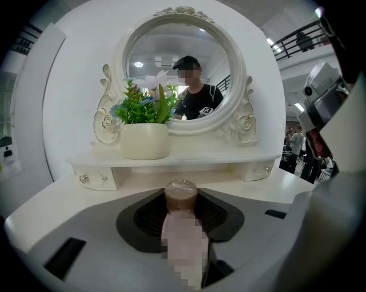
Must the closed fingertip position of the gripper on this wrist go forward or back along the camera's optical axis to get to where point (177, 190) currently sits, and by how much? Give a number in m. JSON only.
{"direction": "back", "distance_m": 0.023}

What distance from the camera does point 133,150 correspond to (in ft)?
0.573

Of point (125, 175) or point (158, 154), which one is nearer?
point (158, 154)

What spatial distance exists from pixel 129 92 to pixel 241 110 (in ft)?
1.255

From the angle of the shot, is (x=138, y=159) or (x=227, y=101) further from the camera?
(x=227, y=101)

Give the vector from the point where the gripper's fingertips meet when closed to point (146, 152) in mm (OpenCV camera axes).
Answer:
(-86, -39, 71)

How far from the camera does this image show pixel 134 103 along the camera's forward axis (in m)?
0.161

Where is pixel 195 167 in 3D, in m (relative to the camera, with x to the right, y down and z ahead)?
(0.051, 0.080, 0.318)

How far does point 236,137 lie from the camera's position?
1.022ft

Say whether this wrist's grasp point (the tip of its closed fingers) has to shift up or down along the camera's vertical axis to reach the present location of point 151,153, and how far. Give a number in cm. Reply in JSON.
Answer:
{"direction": "up", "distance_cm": 3.8}

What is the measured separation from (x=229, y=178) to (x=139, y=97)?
0.354 metres

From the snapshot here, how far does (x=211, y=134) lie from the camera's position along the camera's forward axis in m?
0.301

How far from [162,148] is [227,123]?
25.6 cm

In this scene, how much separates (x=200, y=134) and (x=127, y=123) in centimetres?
22.3

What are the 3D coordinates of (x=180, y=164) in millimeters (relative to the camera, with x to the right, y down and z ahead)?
(-4, 44, 195)

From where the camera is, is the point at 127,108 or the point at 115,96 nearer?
the point at 127,108

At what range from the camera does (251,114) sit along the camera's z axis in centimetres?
30.7

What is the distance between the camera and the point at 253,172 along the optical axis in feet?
0.749

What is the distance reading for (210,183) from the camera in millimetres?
248

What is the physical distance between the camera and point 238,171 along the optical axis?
0.883 ft

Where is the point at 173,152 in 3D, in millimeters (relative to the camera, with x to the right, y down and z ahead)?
(-27, 18, 262)

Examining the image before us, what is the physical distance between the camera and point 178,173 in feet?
0.997

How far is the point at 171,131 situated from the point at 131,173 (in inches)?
8.14

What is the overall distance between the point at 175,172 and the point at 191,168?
0.059m

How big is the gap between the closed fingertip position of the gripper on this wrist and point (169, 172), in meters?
0.208
